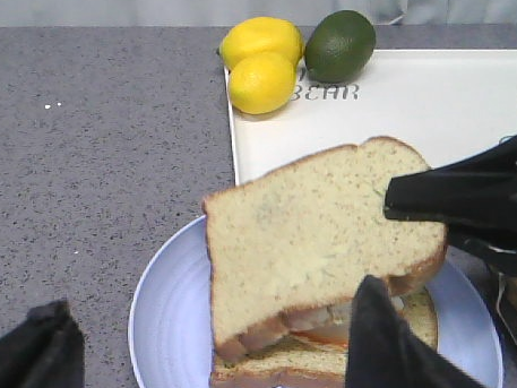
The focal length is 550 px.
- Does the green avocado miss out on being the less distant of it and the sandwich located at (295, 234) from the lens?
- yes
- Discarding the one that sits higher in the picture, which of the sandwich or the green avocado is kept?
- the sandwich
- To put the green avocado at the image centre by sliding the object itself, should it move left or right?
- left
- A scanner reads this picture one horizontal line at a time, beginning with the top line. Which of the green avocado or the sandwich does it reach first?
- the green avocado
